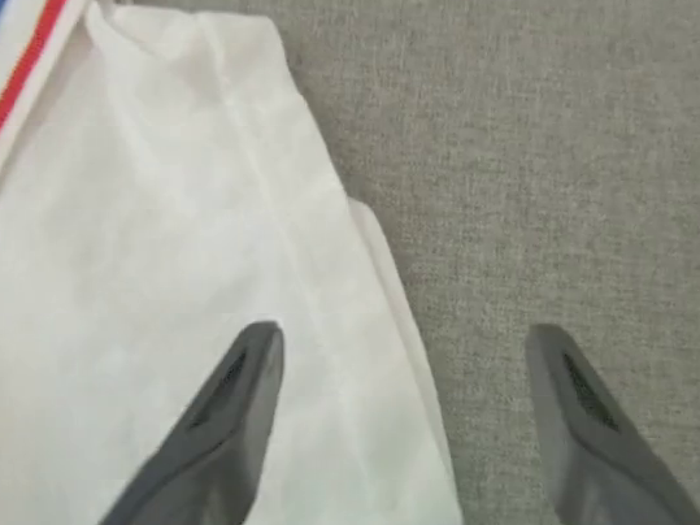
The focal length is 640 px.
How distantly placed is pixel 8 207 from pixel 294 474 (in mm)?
88

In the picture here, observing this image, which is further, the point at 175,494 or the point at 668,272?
the point at 668,272

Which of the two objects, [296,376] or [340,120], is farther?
[340,120]

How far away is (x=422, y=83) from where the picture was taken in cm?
16.5

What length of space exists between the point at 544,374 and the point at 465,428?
52 mm

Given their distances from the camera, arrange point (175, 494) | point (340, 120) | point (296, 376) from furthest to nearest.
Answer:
point (340, 120) → point (296, 376) → point (175, 494)

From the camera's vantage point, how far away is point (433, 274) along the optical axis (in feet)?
0.491

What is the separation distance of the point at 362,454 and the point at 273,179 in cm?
6.4

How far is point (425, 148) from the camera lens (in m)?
0.159

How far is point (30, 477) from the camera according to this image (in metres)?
0.139

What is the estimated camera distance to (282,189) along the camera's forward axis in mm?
148

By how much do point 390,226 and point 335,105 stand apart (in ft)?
0.115

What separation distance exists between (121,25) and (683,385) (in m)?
0.155

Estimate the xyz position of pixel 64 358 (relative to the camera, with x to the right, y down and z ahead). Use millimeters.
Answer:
(-62, 21, 144)

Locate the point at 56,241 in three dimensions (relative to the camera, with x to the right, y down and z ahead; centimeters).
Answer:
(-6.6, -0.5, 15.0)

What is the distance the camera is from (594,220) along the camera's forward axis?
15.3 centimetres

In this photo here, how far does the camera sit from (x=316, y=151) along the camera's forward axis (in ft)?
0.492

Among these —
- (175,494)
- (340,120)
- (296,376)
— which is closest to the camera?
(175,494)

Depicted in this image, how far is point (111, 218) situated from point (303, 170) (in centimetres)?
4.5

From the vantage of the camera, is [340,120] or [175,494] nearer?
[175,494]

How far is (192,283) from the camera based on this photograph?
0.147 meters

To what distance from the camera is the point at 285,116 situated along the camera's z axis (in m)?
0.153

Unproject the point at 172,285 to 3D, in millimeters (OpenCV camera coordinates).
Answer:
(-40, 5, 147)
